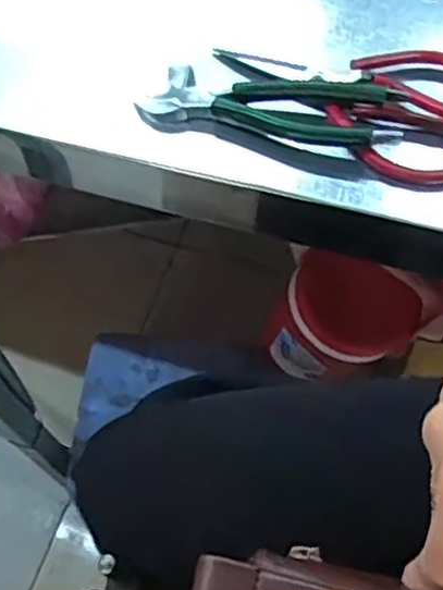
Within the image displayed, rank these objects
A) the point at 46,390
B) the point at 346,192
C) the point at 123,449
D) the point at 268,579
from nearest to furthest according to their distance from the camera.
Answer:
the point at 268,579, the point at 123,449, the point at 346,192, the point at 46,390

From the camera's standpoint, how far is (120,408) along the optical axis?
38.36 inches

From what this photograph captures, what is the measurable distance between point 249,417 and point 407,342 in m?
0.444

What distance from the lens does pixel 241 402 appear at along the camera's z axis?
42.5 cm

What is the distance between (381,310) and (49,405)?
2.076 feet

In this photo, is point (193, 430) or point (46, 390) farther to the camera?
point (46, 390)

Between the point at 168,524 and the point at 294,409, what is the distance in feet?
0.308

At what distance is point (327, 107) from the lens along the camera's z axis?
0.504m

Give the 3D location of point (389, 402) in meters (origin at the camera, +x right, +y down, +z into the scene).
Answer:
(0.097, 0.062, 0.434)

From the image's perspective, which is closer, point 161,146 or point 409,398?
point 409,398

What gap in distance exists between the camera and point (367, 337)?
0.817 metres

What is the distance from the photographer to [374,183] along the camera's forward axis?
1.575ft

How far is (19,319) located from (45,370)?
0.147m

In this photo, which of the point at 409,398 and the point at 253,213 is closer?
the point at 409,398

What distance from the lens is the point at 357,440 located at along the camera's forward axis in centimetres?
42.5

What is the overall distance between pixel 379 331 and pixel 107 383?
1.266ft

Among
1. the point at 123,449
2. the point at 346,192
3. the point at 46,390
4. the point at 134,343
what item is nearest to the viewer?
the point at 123,449

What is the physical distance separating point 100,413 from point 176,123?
542mm

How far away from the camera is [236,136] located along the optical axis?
19.89 inches

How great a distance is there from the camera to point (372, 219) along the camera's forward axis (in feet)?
1.553

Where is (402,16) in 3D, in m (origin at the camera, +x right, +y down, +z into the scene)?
(0.137, -0.210, 0.547)

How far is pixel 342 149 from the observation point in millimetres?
491

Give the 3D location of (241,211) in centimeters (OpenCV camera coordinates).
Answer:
(1.3, -5.7, 50.7)
